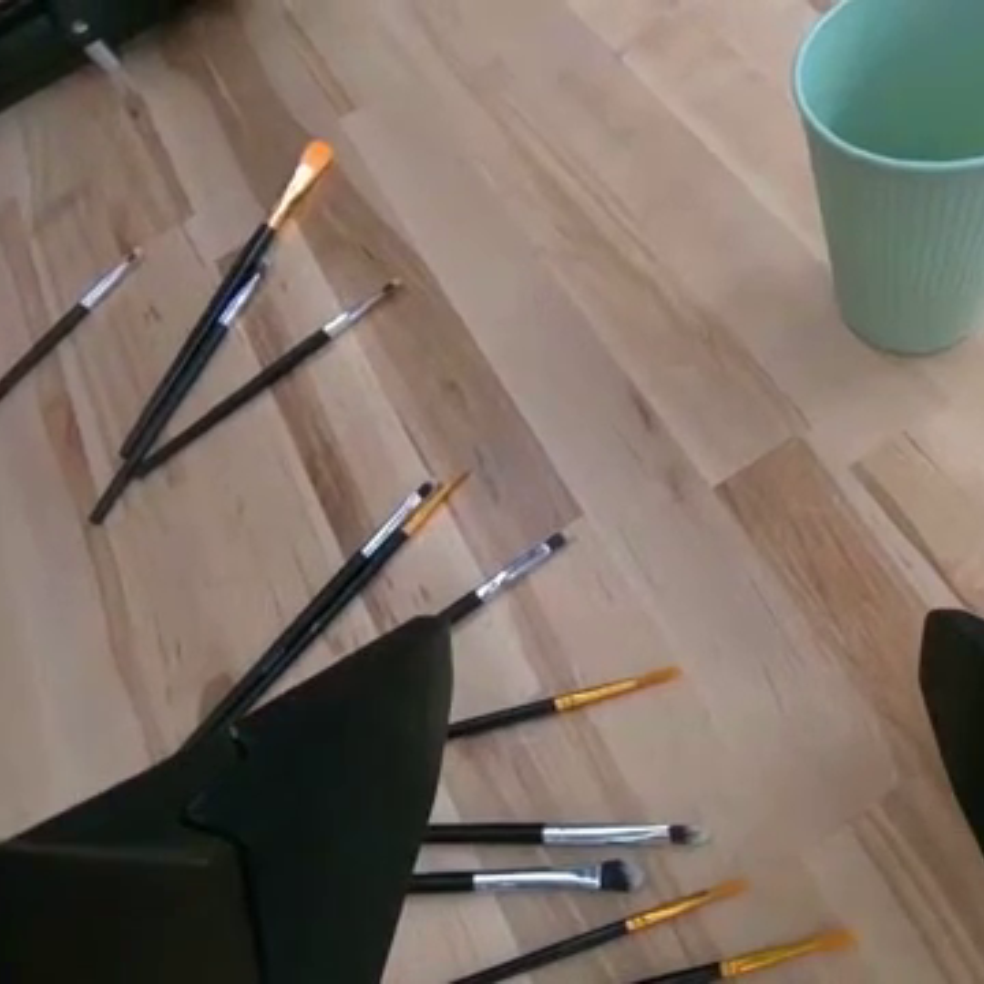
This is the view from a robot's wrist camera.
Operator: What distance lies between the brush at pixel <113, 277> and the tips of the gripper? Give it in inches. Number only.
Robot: 17.5
